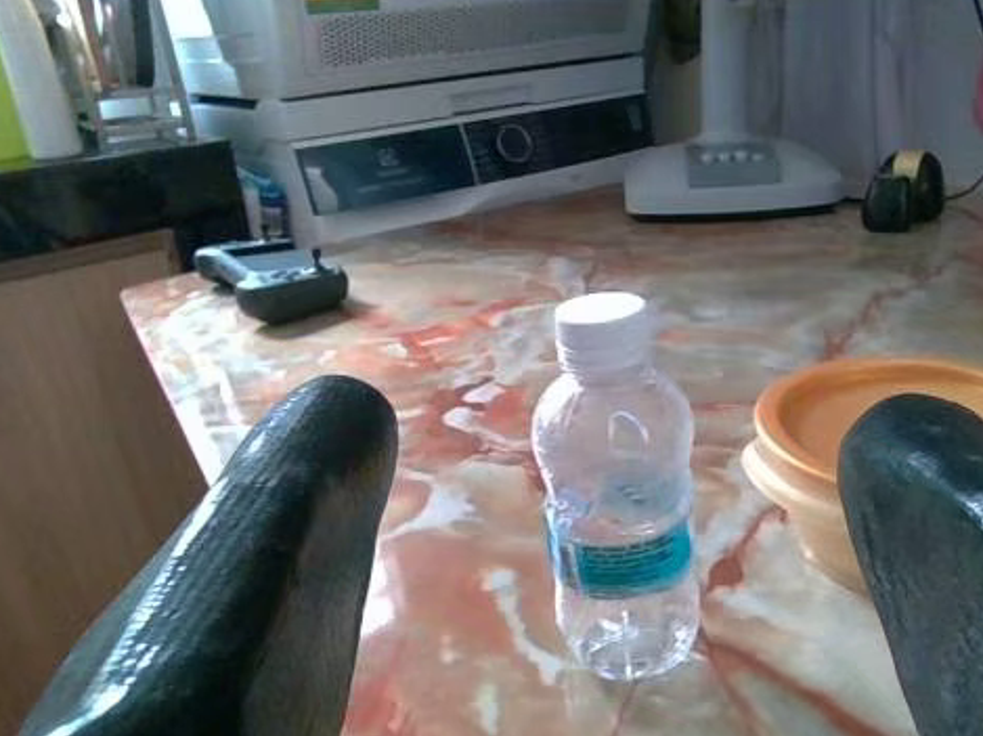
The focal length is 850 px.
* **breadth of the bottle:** 48 millimeters
